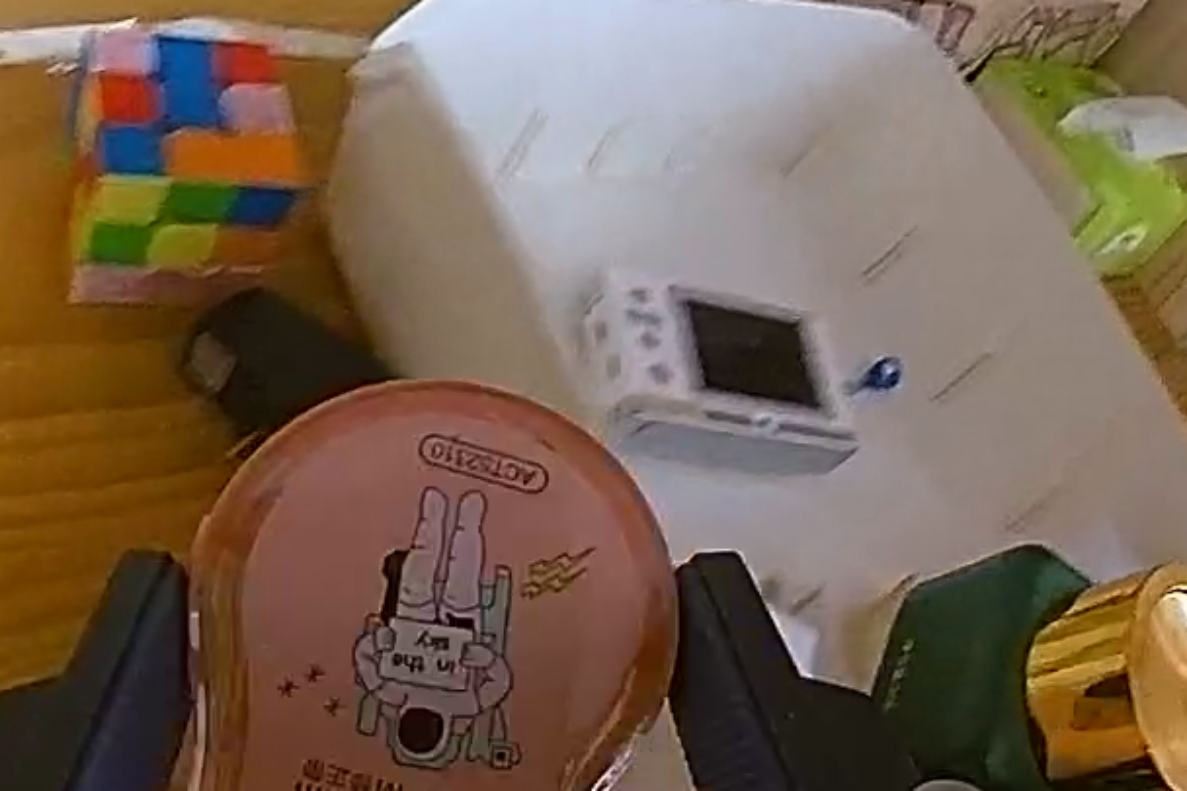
Would a gripper nudging the gold lid straight to the image's closest side edge push it left or right?
=> right
Tap the gold lid on its side farthest from the multicoloured puzzle cube at [184, 192]. Does it scoot left or right as the camera sees it?
=> left
If a gripper is opened to exactly fit the gold lid and then used on the multicoloured puzzle cube at [184, 192], would the opening be too wide or too narrow?
=> too narrow
If you slide a card upward over the picture from the bottom, which of the multicoloured puzzle cube at [184, 192] or the gold lid disappears sooner?
=> the gold lid
If y increases upward from the bottom of the image, is the y of the multicoloured puzzle cube at [184, 192] minus the y of the gold lid negative or positive?
=> positive
If the multicoloured puzzle cube at [184, 192] were used as a stand-in for the size of the gold lid, would that overestimate or underestimate the size of the gold lid?
=> overestimate
